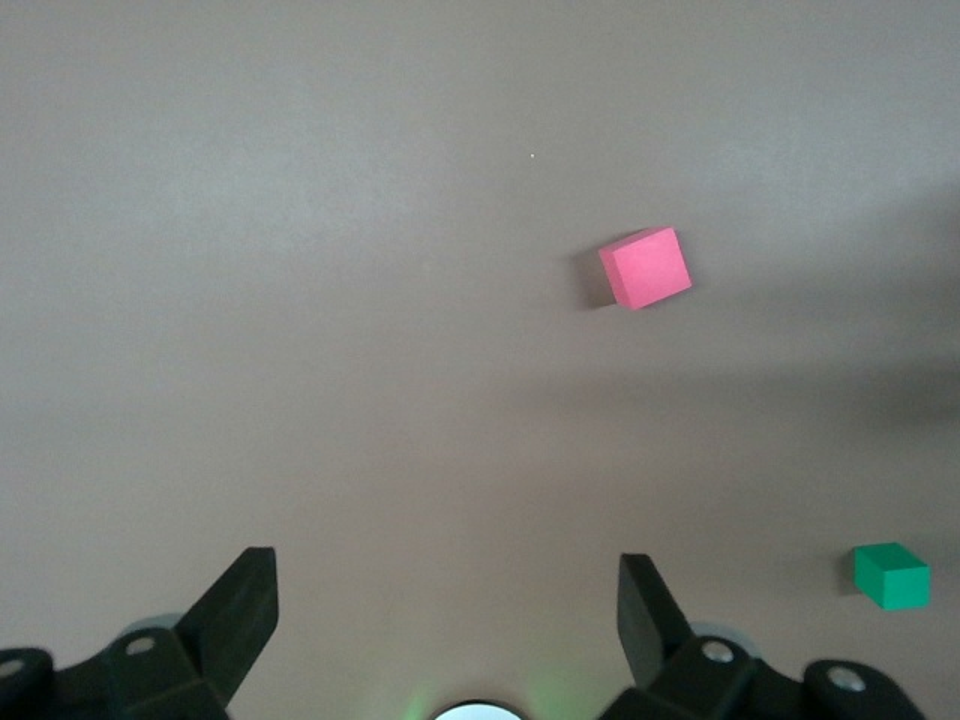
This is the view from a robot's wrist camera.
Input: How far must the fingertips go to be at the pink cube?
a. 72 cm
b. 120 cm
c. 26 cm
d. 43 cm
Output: d
